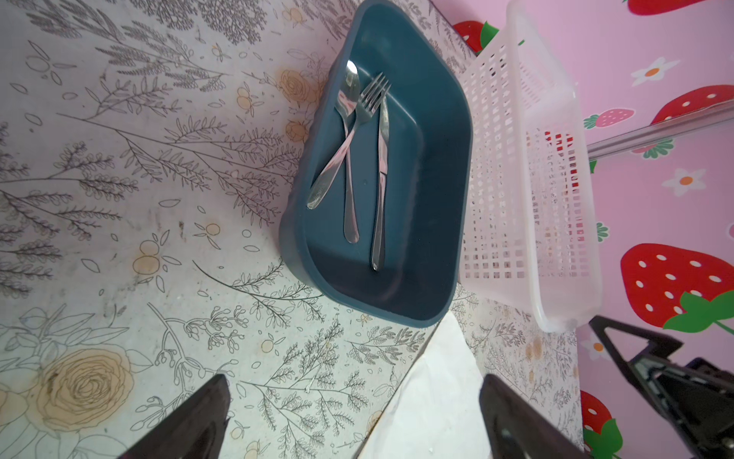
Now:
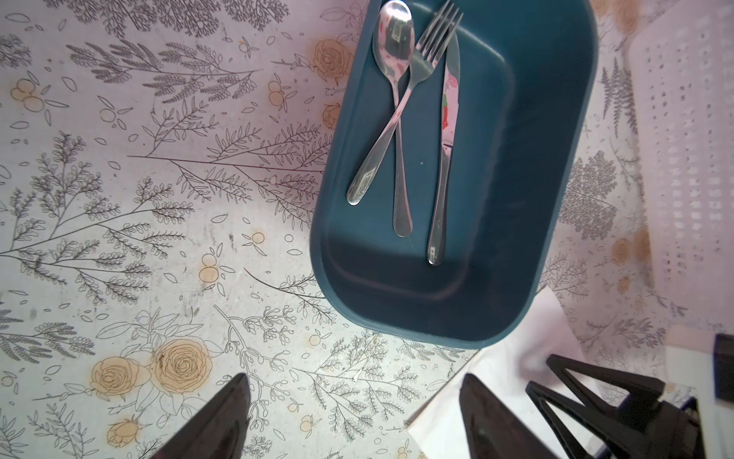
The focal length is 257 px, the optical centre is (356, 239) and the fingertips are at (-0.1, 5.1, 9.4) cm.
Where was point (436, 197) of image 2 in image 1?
[376, 212]
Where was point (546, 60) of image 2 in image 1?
[443, 127]
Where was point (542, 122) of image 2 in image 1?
[444, 167]
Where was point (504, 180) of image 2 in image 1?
[423, 206]
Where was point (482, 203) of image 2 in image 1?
[408, 223]
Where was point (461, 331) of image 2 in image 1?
[410, 314]
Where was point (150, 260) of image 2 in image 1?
[62, 240]
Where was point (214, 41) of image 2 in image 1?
[187, 37]
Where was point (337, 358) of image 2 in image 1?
[290, 367]
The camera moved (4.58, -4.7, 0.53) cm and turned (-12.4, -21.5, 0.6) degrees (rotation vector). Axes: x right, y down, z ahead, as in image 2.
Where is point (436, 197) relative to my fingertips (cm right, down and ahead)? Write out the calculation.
Match in image 1: (376, 212)
Lens distortion: small
With the camera's turn undone = (376, 212) rotated by (12.4, 21.5, -0.6) degrees = (485, 145)
Parallax in y = 145 − 197 = -52 px
Pixels from centre = 145 − 239 = -94 px
Depth = (focal length × move down − pixels from centre × move ahead) ÷ parallax = (257 × (-4.7) − (-94) × 0.53) ÷ (-52) = (-1207.9 − (-49.82)) ÷ (-52) = -1158.08 ÷ (-52) = 22.3 cm
Right of the camera ≈ 6.9 cm
Down from the camera ≈ -3.4 cm
From the fingertips = (right, down, depth) − fingertips = (6.9, -3.4, 22.3) − (-0.1, 5.1, 9.4) = (7.0, -8.5, 12.9) cm
Between the fingers? no
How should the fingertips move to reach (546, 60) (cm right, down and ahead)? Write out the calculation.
Match in image 1: (443, 127)
Lens distortion: small
With the camera's turn undone = (443, 127) rotated by (12.4, 21.5, -0.6) degrees = (599, 7)
Parallax in x = 599 − 546 = 53 px
Pixels from centre = 599 − 356 = 243 px
Depth = (focal length × move right − pixels from centre × move ahead) ÷ parallax = (257 × 4.58 − 243 × 0.53) ÷ 53 = (1177.06 − 128.79) ÷ 53 = 1048.27 ÷ 53 = 19.8 cm
Right of the camera ≈ 14.7 cm
Down from the camera ≈ -13.0 cm
From the fingertips = (right, down, depth) − fingertips = (14.7, -13.0, 19.8) − (-0.1, 5.1, 9.4) = (14.8, -18.1, 10.4) cm
Between the fingers? no
